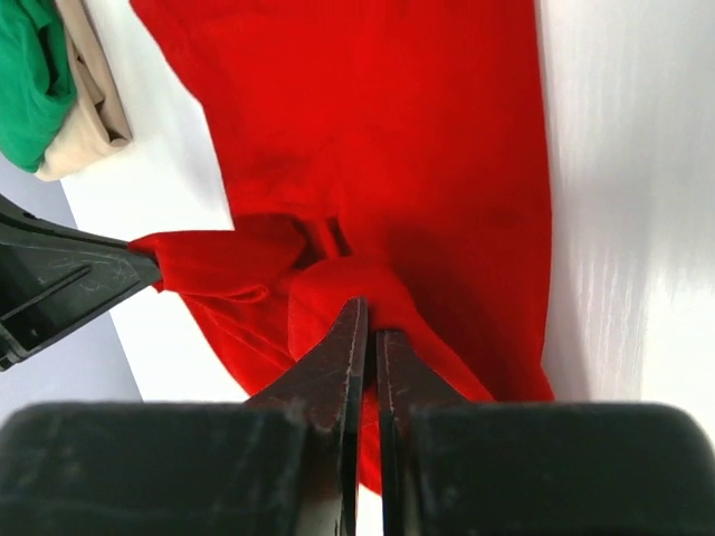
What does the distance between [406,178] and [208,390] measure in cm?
39.2

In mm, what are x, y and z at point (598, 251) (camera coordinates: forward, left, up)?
(163, -84, 6)

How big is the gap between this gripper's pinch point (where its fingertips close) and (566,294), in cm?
7.9

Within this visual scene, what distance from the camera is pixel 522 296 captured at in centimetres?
18.2

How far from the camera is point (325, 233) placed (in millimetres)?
240

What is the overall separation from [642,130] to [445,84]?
68 mm

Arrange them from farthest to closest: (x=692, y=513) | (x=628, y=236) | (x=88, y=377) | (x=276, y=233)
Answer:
(x=88, y=377), (x=276, y=233), (x=628, y=236), (x=692, y=513)

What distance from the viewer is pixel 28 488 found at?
1.25 inches

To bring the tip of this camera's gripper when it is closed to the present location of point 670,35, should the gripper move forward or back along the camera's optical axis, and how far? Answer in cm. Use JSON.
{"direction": "back", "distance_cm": 2.2}

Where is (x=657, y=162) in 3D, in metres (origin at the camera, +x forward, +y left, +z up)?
(0.140, -0.091, 0.032)

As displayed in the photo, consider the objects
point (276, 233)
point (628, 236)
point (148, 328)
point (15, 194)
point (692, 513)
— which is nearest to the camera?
point (692, 513)

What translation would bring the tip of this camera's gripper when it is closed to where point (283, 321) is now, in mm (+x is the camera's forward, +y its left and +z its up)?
(99, 43, -10)

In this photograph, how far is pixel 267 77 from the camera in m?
0.24

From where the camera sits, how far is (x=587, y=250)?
16.5cm

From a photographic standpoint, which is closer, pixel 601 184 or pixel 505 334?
pixel 601 184

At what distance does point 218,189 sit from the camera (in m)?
0.34

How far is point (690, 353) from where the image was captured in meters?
0.15

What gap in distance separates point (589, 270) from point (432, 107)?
3.24 inches

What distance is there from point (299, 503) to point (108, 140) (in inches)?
17.23

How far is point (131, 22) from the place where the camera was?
0.34m

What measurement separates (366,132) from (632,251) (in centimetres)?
11.3

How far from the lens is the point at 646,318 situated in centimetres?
15.9

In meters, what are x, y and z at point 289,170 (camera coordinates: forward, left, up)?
(0.255, 0.035, 0.051)

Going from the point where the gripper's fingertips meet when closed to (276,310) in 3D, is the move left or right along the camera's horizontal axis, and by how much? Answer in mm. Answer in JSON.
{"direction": "left", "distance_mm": 46}

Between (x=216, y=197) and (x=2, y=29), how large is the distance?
23.2cm

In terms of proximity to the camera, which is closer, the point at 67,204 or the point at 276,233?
the point at 276,233

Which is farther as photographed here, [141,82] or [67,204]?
[67,204]
